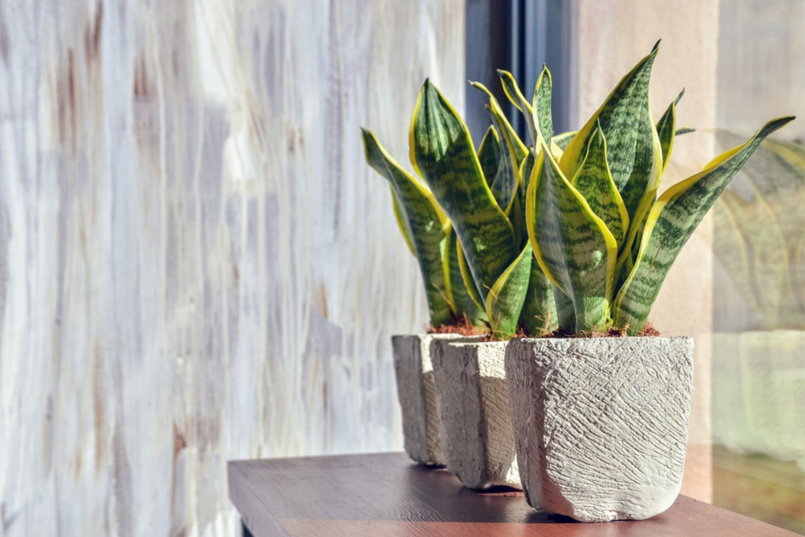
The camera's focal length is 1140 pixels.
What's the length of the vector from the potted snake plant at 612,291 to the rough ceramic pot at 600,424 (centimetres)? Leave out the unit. 8.7
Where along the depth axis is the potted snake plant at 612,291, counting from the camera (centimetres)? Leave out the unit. 73.8
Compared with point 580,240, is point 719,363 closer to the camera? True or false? false
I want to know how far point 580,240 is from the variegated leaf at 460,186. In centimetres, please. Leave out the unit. 12.3
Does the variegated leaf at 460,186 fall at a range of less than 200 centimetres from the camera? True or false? true
